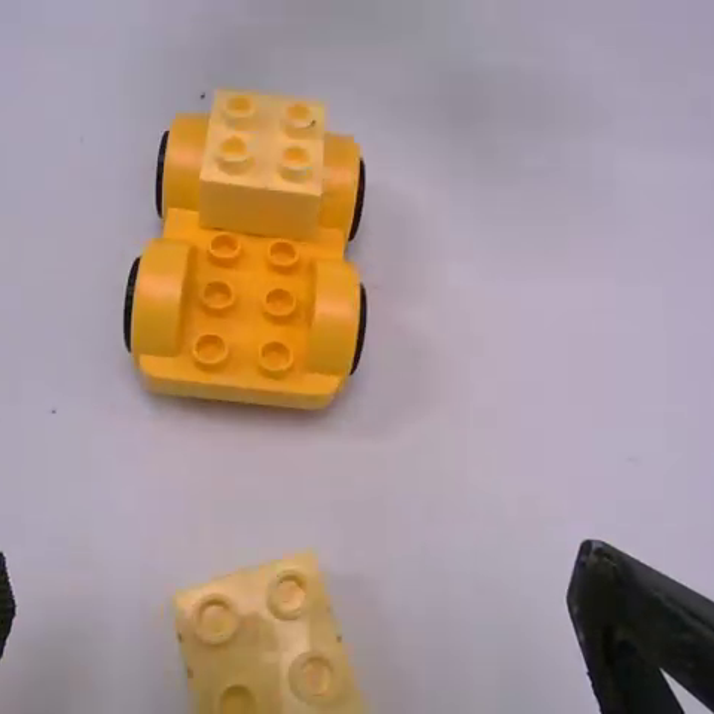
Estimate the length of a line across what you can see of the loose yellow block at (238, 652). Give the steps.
Physical size: about 3.2 cm
Opposite edges: (184, 663), (338, 632)
Size in pixels = sqrt((338 - 184)^2 + (663 - 632)^2) = 157 px
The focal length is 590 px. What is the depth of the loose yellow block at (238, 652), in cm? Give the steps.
Depth = focal length * physical size / size in pixels = 590 * 3.2 / 157 = 12.0 cm
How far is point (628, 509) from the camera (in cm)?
16.2
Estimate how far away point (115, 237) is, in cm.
18.3
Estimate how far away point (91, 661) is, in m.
0.130
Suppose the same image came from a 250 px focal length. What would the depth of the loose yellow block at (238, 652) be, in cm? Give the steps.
Depth = focal length * physical size / size in pixels = 250 * 3.2 / 157 = 5.1 cm
